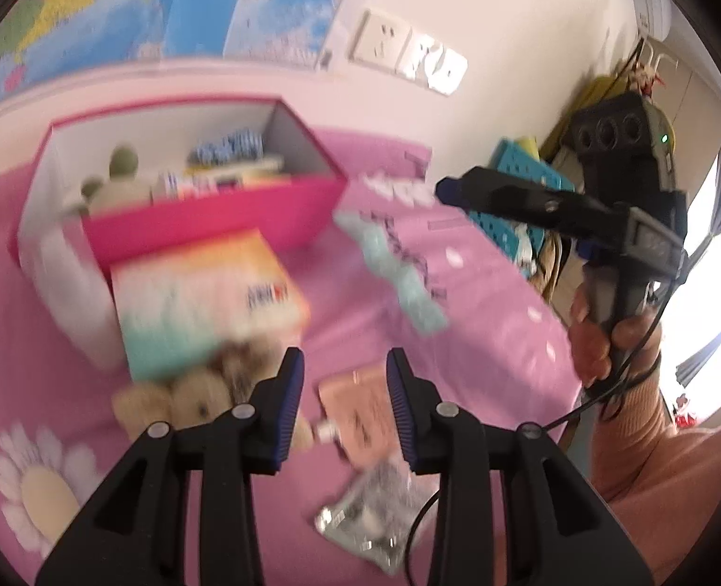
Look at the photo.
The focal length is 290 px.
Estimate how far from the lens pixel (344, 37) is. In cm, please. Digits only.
27.5
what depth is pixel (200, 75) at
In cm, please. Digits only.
22.5
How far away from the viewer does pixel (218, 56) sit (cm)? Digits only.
21.6
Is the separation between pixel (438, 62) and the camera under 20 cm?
No
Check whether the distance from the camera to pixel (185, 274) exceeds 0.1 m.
Yes
